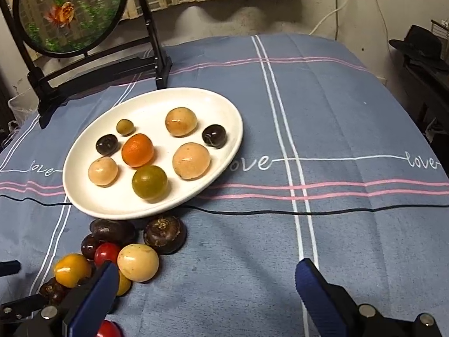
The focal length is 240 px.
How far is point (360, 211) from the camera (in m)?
0.209
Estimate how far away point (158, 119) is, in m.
0.368
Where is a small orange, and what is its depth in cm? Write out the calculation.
Location: (137, 150)
Opposite edges: (122, 158), (152, 143)
Apparent size = √((152 − 122)² + (158 − 143)²) = 34 px
True size ≈ 4.3 cm
Depth = focal length × true size ÷ apparent size = 240 × 4.3 ÷ 34 = 30.4 cm
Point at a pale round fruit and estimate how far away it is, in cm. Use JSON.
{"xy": [137, 261], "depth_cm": 20.1}
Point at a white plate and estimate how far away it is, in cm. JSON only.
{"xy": [115, 201], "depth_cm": 27.9}
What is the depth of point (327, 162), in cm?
25.4
